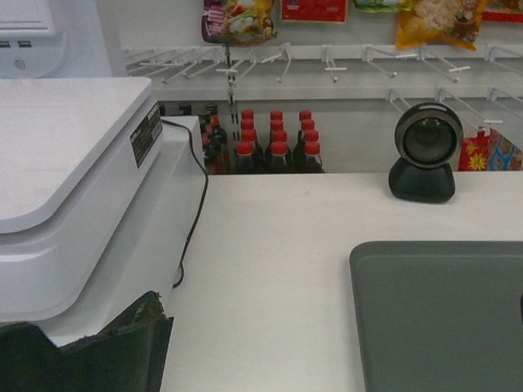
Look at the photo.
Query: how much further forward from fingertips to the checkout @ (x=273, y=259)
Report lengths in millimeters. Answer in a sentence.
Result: In the gripper's forward direction, the gap from the tips to the checkout @ (x=273, y=259) measures 327 mm.
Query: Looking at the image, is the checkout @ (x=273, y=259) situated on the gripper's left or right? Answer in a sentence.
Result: From the hand's current position, the checkout @ (x=273, y=259) is to the left.
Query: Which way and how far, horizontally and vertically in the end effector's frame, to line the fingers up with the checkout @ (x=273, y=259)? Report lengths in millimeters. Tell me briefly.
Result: Go 42 mm to the left and 242 mm down.
